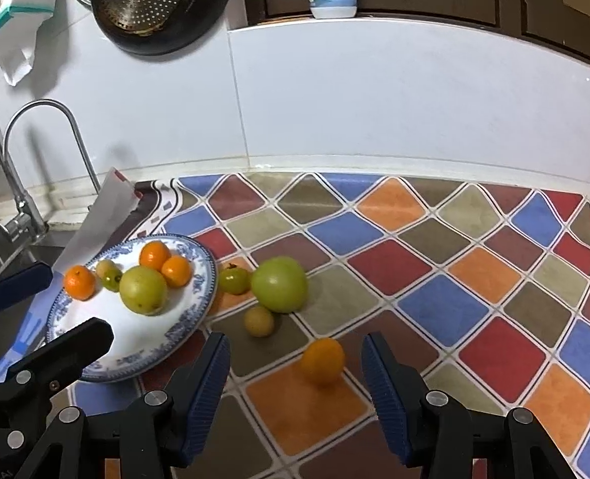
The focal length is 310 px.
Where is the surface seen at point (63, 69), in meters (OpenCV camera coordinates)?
(-0.414, -0.314, 0.378)

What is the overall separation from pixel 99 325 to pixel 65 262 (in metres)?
0.351

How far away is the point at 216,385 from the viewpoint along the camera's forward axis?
3.77 inches

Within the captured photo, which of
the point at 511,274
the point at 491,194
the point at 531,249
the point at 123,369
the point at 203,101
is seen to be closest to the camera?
the point at 123,369

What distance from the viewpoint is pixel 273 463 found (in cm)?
17.0

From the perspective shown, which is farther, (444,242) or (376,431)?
(444,242)

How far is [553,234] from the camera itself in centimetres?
32.4

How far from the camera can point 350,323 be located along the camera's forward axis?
0.263m

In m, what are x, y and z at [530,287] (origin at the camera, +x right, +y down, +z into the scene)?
(0.257, 0.049, 0.263)

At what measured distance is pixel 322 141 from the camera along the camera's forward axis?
16.15 inches

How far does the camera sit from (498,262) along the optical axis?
11.87 inches

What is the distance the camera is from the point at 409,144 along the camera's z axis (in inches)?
15.15

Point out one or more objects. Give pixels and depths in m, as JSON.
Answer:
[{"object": "orange", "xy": [322, 360], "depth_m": 0.208}, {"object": "big green apple", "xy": [280, 285], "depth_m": 0.257}, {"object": "small yellow fruit", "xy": [259, 320], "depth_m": 0.251}, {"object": "small green tomato", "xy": [234, 280], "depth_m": 0.295}, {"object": "blue-and-white plate", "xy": [201, 311], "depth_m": 0.273}, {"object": "yellow-green apple", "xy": [142, 289], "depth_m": 0.265}]

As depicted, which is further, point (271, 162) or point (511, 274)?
point (271, 162)

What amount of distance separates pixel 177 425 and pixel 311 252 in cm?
28.9

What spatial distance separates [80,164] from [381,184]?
560 millimetres

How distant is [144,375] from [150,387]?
0.047ft

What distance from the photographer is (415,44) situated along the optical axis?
303mm
